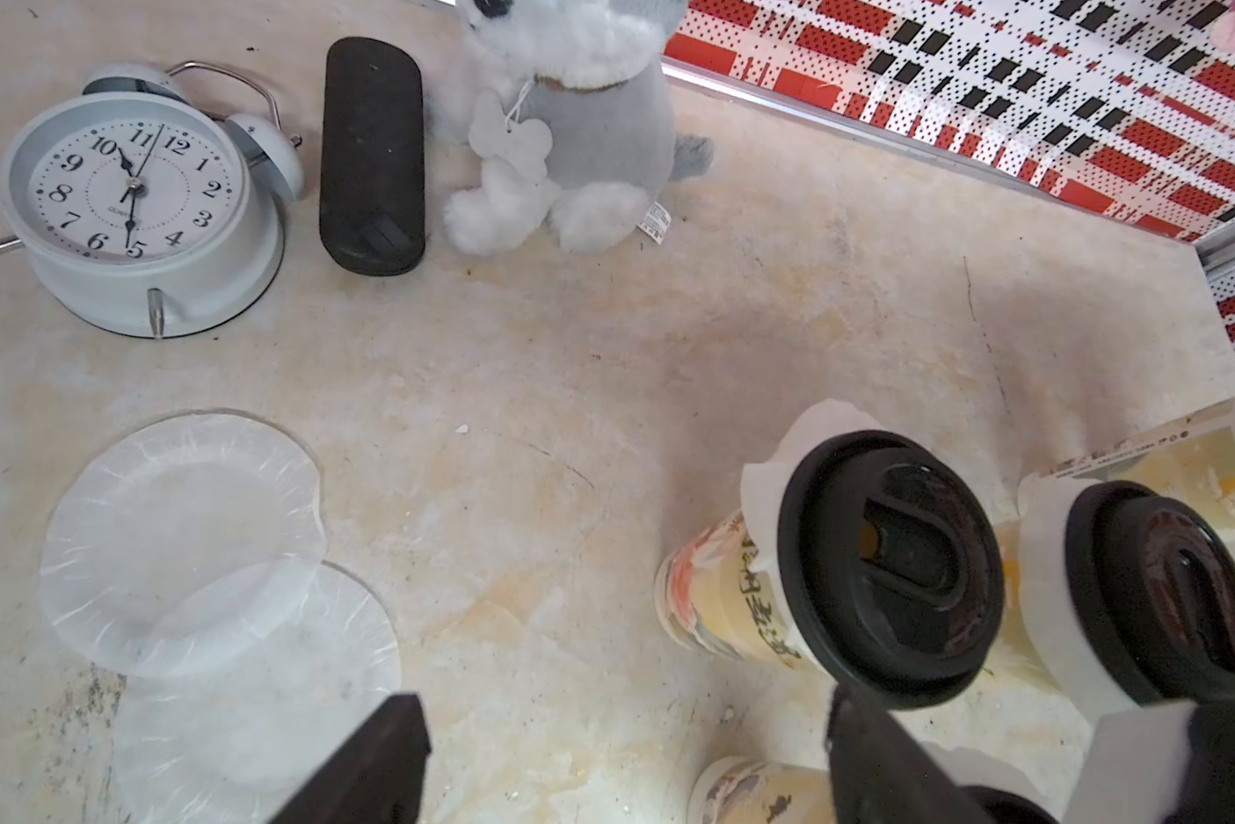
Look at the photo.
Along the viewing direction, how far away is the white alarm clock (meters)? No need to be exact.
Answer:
0.30m.
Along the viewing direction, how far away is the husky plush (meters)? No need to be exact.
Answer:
0.28m.
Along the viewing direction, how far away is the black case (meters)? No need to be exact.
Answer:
0.36m.
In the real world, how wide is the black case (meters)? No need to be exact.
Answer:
0.06m.
